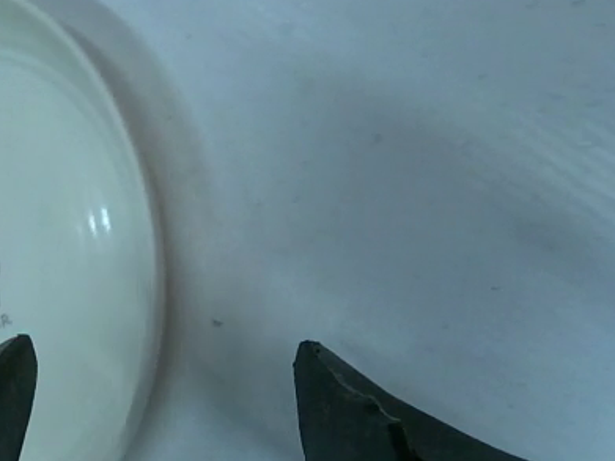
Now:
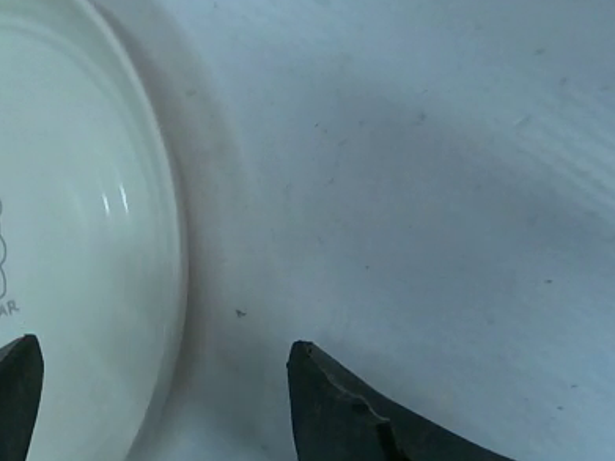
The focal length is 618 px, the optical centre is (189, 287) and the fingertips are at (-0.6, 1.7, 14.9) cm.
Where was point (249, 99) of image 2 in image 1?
[222, 123]
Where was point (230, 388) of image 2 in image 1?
[210, 393]
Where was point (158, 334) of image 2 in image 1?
[139, 344]
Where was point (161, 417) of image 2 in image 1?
[141, 425]
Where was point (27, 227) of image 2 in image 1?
[18, 245]
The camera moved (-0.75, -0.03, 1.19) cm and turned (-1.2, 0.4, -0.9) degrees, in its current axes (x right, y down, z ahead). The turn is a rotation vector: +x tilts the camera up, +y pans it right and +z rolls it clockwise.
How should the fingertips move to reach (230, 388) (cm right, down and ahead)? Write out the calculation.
Same point in image 1: (210, 393)
Lens distortion: small
Without the rotation = (210, 393) rotated by (1.2, -0.4, 0.9) degrees = (204, 380)
Shift in x = 204 - 230 = -26 px
Pixels from centre = 204 - 189 = 15 px
Depth = (focal length * move right - pixels from centre * move ahead) / shift = (618 * (-0.75) - 15 * 1.19) / (-26) = (-463.5 - 17.85) / (-26) = -481.35 / (-26) = 18.5 cm
Right of the camera = (x - centre x) * depth / focal length = (230 - 189) * 18.5 / 618 = 1.2 cm
Down from the camera = (y - centre y) * depth / focal length = (388 - 287) * 18.5 / 618 = 3.0 cm
From the fingertips = (right, down, depth) - fingertips = (1.2, 3.0, 18.5) - (-0.6, 1.7, 14.9) = (1.8, 1.3, 3.6) cm
Between the fingers? no
